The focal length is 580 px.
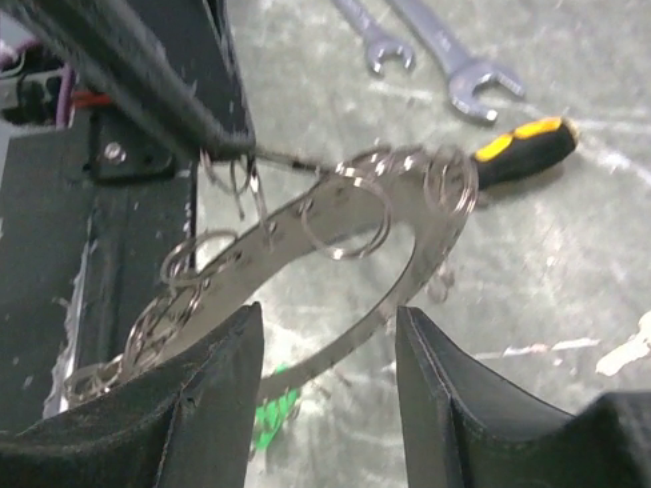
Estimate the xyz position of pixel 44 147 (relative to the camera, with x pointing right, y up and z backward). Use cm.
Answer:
(-18.7, 6.4, -39.4)

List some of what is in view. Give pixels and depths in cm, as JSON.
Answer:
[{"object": "black-and-yellow screwdriver", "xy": [523, 152], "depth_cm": 32.9}]

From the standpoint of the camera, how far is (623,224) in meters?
0.329

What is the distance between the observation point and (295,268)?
0.339 metres

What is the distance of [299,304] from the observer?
32.8cm

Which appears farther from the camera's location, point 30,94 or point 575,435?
point 30,94

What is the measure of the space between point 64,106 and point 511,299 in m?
0.318

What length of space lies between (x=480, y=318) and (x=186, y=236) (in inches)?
7.10

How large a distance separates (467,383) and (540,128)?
0.278 metres

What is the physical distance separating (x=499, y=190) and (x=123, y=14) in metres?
0.287

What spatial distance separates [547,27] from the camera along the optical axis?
1.337ft

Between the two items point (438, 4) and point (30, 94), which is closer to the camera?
point (30, 94)

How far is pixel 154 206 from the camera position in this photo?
36.6 centimetres

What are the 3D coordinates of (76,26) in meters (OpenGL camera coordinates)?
(-0.041, 0.036, -0.098)

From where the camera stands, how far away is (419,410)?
0.101 metres

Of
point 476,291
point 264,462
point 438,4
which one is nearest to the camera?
point 264,462

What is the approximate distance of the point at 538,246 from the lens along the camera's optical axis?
32.9 centimetres

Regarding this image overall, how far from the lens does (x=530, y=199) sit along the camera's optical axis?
34.4 centimetres
